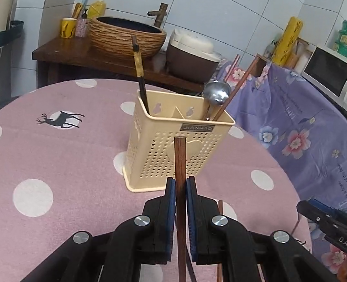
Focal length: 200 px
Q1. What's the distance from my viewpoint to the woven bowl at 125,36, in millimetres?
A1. It's 695 millimetres away.

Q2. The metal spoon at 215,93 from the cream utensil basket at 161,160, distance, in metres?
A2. approx 0.139 metres

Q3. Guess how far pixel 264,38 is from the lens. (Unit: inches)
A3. Maybe 46.1 inches.

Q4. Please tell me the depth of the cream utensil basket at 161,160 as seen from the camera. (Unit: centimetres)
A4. The cream utensil basket at 161,160 sits about 29.1 centimetres away.

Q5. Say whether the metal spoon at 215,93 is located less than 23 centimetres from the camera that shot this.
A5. No.

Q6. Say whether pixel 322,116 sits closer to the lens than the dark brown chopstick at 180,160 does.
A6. No.

